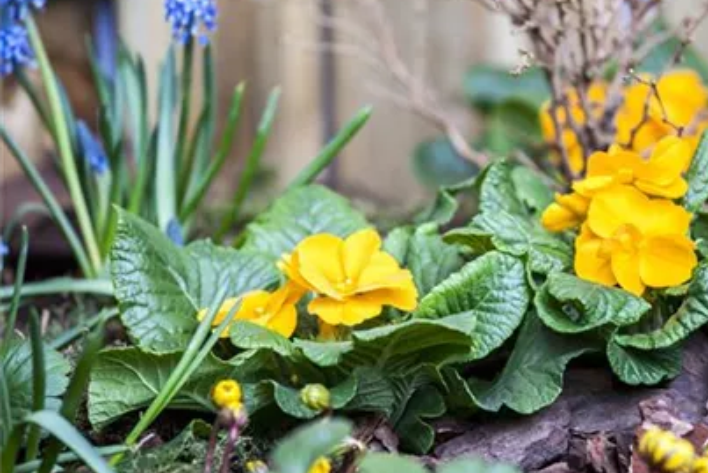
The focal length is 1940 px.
Roughly how long would you say the yellow primrose bloom cluster @ (329, 283) is? Answer in a sentence.
I make the yellow primrose bloom cluster @ (329, 283) about 7.3 centimetres.

What's the straight distance from the green flower stem @ (65, 146) over to the green crinkled leaf @ (153, 373)? Tell me briefly.
Best guess: 17.2 centimetres.

So how far away from us is the yellow primrose bloom cluster @ (329, 283) in this picture? Tell me briefly.
Around 66.3 centimetres.

